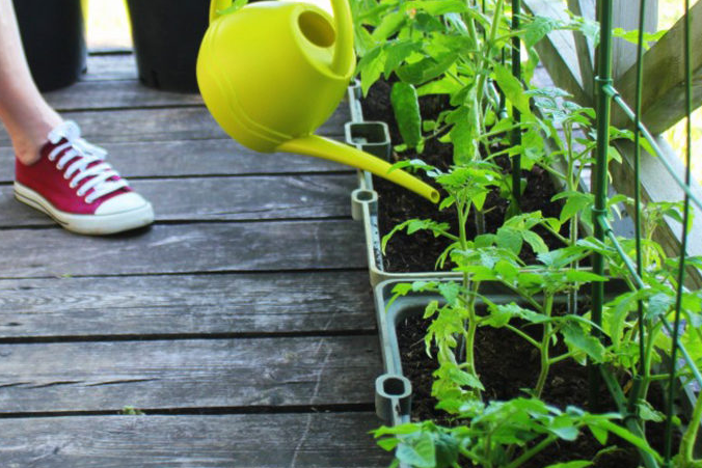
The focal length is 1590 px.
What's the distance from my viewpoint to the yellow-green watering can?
It's roughly 2.21 m from the lens.
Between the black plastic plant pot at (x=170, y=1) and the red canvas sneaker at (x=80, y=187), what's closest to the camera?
The red canvas sneaker, by the look of it.
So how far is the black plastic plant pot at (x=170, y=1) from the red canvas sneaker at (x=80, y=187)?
It comes to 0.57 m.
